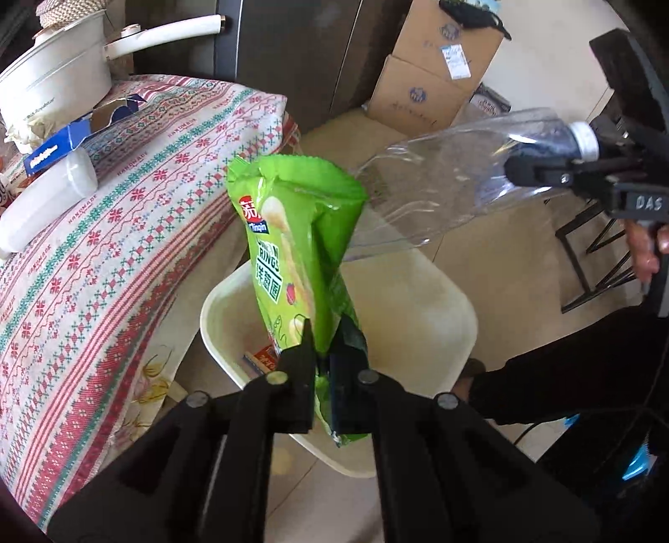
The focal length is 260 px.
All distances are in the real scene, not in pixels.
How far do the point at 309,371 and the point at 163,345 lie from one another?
0.608ft

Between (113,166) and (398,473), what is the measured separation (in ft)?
1.03

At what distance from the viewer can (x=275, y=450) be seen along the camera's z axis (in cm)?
35.0

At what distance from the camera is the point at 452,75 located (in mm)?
637

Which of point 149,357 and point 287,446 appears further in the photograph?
point 287,446

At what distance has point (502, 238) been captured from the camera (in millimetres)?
756

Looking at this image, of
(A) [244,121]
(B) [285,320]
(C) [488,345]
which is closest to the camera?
(B) [285,320]

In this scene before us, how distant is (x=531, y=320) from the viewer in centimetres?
61.6

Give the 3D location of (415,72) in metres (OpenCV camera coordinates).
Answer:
(0.324, -0.677, 0.683)

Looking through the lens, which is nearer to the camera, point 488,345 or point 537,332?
point 488,345

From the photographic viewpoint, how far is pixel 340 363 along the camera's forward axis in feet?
0.26

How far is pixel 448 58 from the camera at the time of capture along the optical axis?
0.59 metres

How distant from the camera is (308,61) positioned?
1.573 ft

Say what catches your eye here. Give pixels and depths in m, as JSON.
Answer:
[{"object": "white bin", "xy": [418, 293], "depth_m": 0.294}, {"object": "green snack bag", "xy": [293, 247], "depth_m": 0.087}]

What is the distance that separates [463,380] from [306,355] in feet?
1.28

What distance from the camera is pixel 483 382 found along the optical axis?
30.9 centimetres

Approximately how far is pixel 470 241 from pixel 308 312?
0.76 m

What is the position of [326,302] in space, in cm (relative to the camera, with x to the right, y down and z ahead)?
(0.1, 1.3, 8.5)
